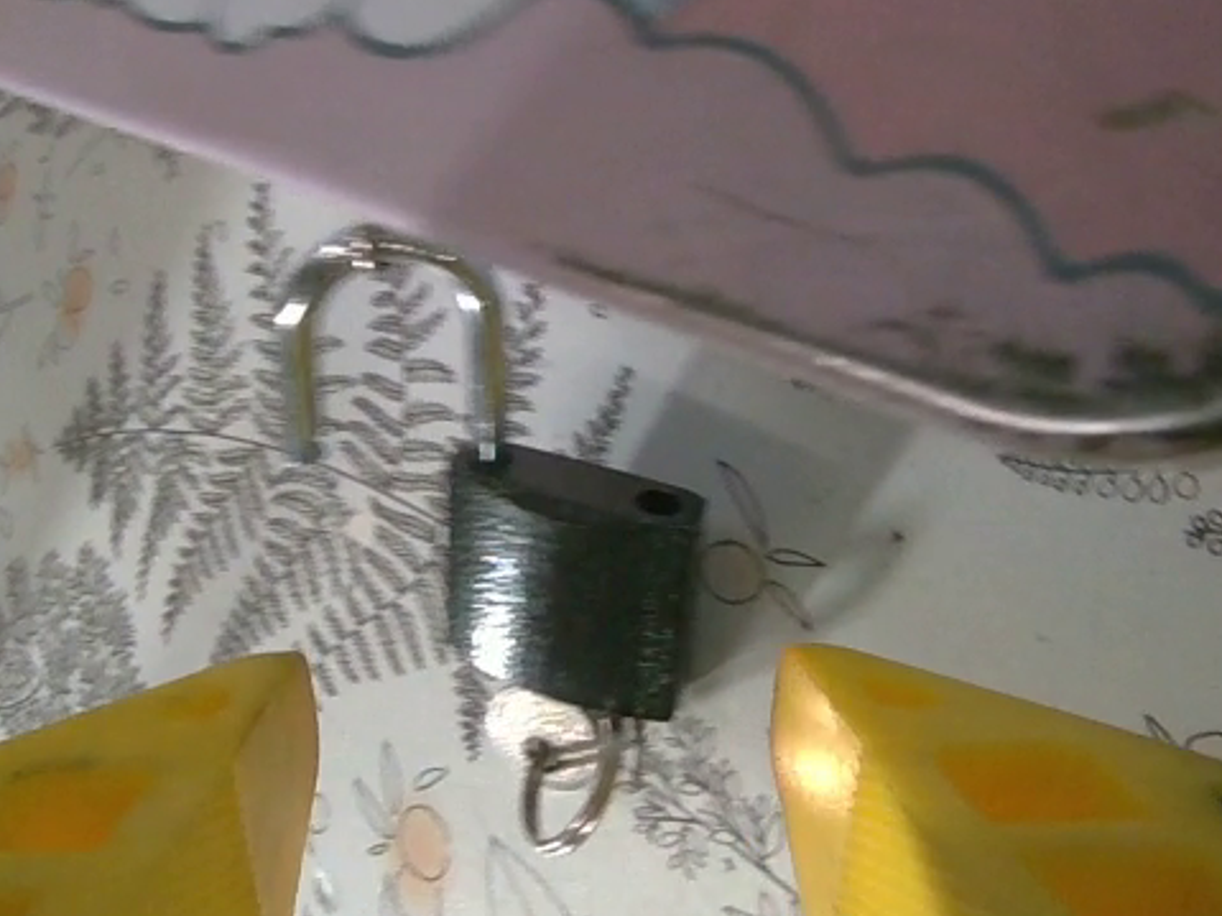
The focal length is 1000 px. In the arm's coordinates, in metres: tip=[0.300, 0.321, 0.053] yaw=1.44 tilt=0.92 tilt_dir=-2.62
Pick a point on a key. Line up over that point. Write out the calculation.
Key: at (531, 723)
Going straight down, the gripper lands at: (706, 672)
Offset right in the image ≈ -0.033 m
Offset up in the image ≈ -0.008 m
Image right, in the arm's axes = (cos(yaw), sin(yaw)) = (cos(1.44), sin(1.44)) = (0.130, 0.991)
Image up, in the arm's axes = (-sin(yaw), cos(yaw)) = (-0.991, 0.130)
Move = offset right · image right + offset up · image up = -0.033 · (0.130, 0.991) + (-0.008) · (-0.991, 0.130) = (0.004, -0.034) m
Goal = tip + move = (0.300, 0.321) + (0.004, -0.034) = (0.304, 0.287) m
Distance to move = √(0.004² + (-0.034)²) = 0.034 m
Lined up before moving (within 0.02 m)? 0.034 ≥ 0.02, so no
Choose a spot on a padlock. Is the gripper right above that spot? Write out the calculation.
Padlock: at (575, 585)
Going straight down, the gripper lands at: (706, 672)
Offset right in the image ≈ -0.010 m
Offset up in the image ≈ 0.011 m
Image right, in the arm's axes = (cos(yaw), sin(yaw)) = (cos(1.44), sin(1.44)) = (0.130, 0.991)
Image up, in the arm's axes = (-sin(yaw), cos(yaw)) = (-0.991, 0.130)
Move = offset right · image right + offset up · image up = -0.010 · (0.130, 0.991) + 0.011 · (-0.991, 0.130) = (-0.012, -0.008) m
Goal = tip + move = (0.300, 0.321) + (-0.012, -0.008) = (0.288, 0.313) m
Distance to move = √((-0.012)² + (-0.008)²) = 0.014 m
Lined up (within 0.02 m)? 0.014 < 0.02, so yes
